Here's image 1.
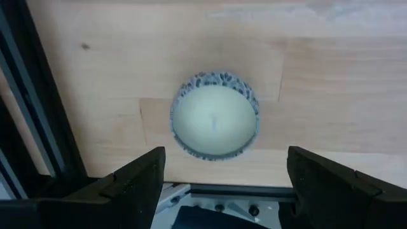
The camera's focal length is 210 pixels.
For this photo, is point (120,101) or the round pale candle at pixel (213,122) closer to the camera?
Of point (120,101) and the round pale candle at pixel (213,122), the camera is closer to the round pale candle at pixel (213,122).
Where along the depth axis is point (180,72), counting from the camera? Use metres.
The estimated depth of point (180,72) from the camera is 0.162 metres.
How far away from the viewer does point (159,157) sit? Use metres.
Looking through the camera, point (159,157) is about 0.094 metres away.
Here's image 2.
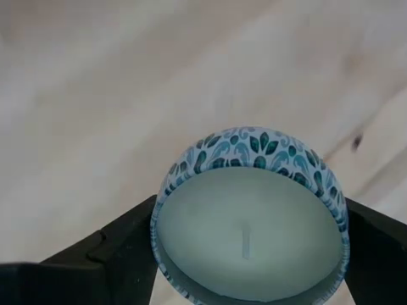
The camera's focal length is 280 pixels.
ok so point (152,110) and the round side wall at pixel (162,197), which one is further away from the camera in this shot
Seen from the camera, of point (152,110) and the round side wall at pixel (162,197) the further one is point (152,110).
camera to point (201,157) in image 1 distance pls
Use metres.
The distance from the camera to point (201,157) in image 1 is 0.152 metres.
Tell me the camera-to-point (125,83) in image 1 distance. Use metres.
The z-distance from the camera to point (125,83) in image 1 is 0.172 metres.
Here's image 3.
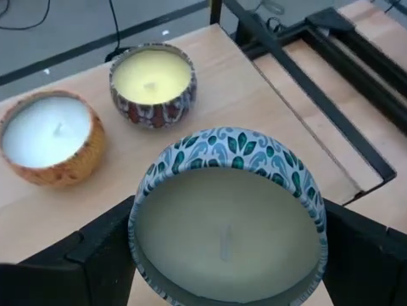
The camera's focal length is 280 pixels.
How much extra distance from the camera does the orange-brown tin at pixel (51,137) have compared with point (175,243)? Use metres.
The camera's distance to the orange-brown tin at pixel (51,137) is greater than its distance to point (175,243) by 0.067 metres.
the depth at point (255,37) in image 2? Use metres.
Looking through the camera, point (255,37) in image 2 is about 0.245 metres away.
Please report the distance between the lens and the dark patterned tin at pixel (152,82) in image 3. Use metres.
The camera is separated from the dark patterned tin at pixel (152,82) in image 3 by 0.184 metres.
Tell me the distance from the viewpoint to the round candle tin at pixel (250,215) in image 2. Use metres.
Looking through the camera, the round candle tin at pixel (250,215) in image 2 is about 0.086 metres away.
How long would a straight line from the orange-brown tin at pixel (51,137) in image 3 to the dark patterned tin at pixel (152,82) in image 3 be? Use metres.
The segment joining the orange-brown tin at pixel (51,137) in image 3 and the dark patterned tin at pixel (152,82) in image 3 has a length of 0.072 metres.
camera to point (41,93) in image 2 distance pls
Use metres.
The depth of point (41,93) in image 2 is 0.220 metres.
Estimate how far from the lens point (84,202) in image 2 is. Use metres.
The range from the camera to point (84,202) in image 2 is 0.224 metres.
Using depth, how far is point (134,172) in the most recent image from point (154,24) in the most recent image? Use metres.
The real-world distance between point (134,172) in the most recent image and point (154,24) in the most recent image is approximately 1.715 metres.
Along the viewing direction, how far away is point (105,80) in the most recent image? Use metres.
The range from the camera to point (105,80) in the most recent image is 0.222 metres.
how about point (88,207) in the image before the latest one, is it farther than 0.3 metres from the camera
no
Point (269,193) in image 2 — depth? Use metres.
From the lens, point (269,193) in image 2 is about 0.083 metres away.
